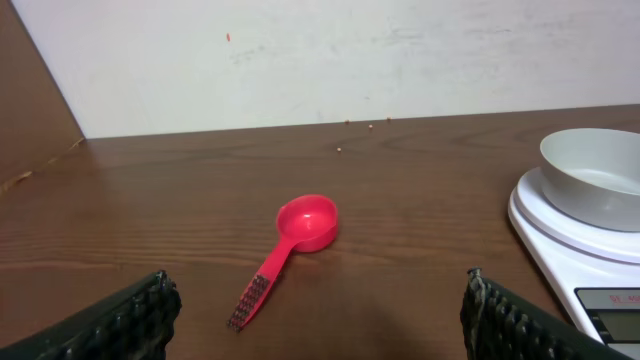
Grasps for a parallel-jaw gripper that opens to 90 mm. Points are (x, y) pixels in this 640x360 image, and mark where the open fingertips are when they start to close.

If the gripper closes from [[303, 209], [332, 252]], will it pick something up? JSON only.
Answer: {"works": true}

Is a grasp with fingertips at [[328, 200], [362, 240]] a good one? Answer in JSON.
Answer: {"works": false, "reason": "slips"}

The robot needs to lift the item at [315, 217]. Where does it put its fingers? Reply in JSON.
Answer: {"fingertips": [[267, 232], [339, 253]]}

